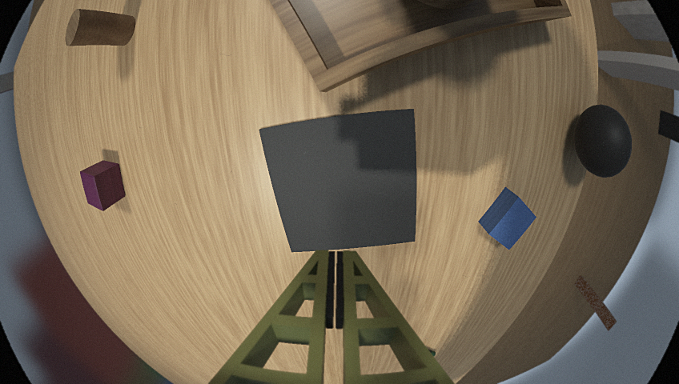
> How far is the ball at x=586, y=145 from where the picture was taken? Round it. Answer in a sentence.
Looking through the camera, the ball at x=586, y=145 is about 9 centimeters away.
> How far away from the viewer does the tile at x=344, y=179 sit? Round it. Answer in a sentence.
As far as I can tell, the tile at x=344, y=179 is 14 centimeters from the camera.
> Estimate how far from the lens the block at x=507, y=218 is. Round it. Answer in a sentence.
Relative to the camera, the block at x=507, y=218 sits at a depth of 13 centimeters.
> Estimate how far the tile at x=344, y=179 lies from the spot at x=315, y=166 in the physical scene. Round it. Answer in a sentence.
The distance of the spot at x=315, y=166 from the tile at x=344, y=179 is about 2 centimeters.
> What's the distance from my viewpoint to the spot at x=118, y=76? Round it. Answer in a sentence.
The depth of the spot at x=118, y=76 is 11 centimeters.
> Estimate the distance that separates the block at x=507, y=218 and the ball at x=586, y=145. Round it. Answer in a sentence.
The distance of the block at x=507, y=218 from the ball at x=586, y=145 is about 9 centimeters.
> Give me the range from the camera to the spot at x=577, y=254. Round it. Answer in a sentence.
Relative to the camera, the spot at x=577, y=254 sits at a depth of 107 centimeters.
